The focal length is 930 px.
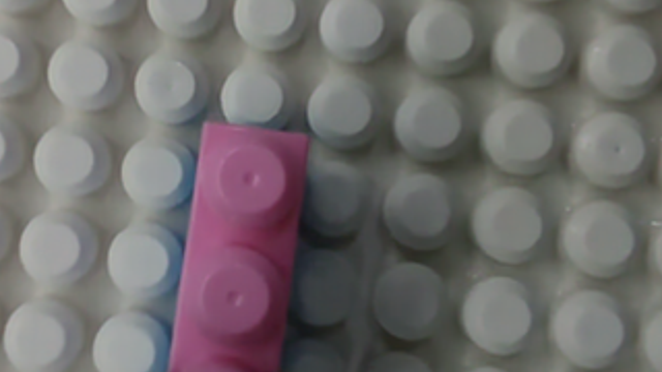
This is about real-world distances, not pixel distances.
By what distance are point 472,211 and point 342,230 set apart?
0.155 feet

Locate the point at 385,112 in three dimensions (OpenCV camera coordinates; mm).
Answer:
(20, -27, 340)

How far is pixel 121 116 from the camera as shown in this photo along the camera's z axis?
332 mm

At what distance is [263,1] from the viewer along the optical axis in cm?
33.1

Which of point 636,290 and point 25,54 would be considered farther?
point 636,290

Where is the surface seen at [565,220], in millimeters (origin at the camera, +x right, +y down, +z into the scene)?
(83, 12, 344)

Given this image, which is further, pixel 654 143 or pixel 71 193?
pixel 654 143

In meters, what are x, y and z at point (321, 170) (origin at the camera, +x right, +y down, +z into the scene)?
(-0.003, -0.006, 0.335)

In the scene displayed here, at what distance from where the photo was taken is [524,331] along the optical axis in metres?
0.34

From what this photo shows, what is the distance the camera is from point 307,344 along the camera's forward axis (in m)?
0.33

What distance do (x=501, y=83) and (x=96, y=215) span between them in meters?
0.15

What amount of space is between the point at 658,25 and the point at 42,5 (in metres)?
0.22

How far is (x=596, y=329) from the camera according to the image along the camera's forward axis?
1.112 feet

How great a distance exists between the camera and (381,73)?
340 mm

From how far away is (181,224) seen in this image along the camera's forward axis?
331mm

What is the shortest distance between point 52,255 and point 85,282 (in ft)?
0.05

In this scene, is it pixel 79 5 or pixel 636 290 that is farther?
pixel 636 290

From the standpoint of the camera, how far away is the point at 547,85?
343 millimetres

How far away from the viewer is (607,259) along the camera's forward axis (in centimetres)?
34.0

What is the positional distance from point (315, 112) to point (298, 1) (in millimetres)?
41

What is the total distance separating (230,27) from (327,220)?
78mm
